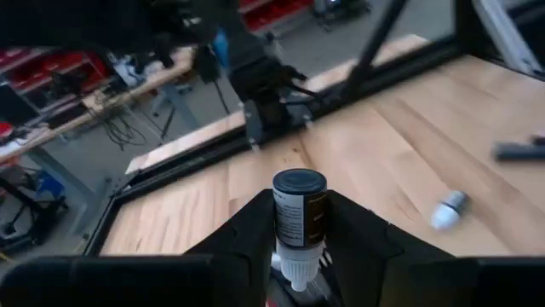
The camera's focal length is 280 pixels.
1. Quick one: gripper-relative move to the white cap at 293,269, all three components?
Should be 0.003 m to the left, 0.019 m down and 0.015 m back.
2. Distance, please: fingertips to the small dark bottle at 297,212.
Roughly 0.017 m.
